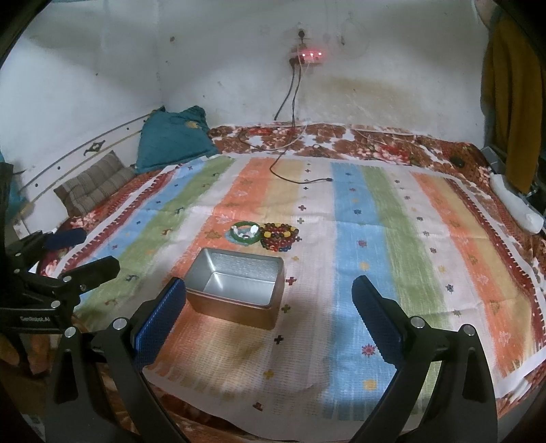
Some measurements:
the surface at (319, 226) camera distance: 46.7 cm
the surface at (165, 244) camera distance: 44.4 cm
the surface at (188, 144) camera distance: 89.2 cm
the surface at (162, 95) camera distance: 108.8 cm
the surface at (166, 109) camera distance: 115.5 cm
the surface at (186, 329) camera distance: 28.2 cm
